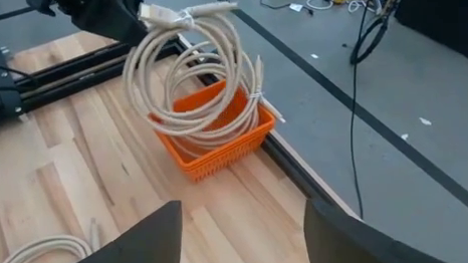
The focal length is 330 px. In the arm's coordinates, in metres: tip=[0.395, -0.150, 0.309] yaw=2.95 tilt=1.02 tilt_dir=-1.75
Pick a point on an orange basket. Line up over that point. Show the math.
Orange basket: pixel (203, 166)
Going straight down, the gripper lands: below the image
Offset right in the image ≈ -0.034 m
Offset up in the image ≈ 0.214 m
Image right, in the arm's axes = (cos(yaw), sin(yaw)) = (cos(2.95), sin(2.95)) = (-0.982, 0.190)
Image up, in the arm's axes = (-sin(yaw), cos(yaw)) = (-0.190, -0.982)
Move = offset right × image right + offset up × image up = -0.034 × (-0.982, 0.190) + 0.214 × (-0.190, -0.982) = (-0.007, -0.217) m
Goal = tip + move = (0.395, -0.150) + (-0.007, -0.217) = (0.388, -0.367) m
Distance to move = √((-0.007)² + (-0.217)²) = 0.217 m
Lined up before moving (within 0.02 m)? 0.217 ≥ 0.02, so no
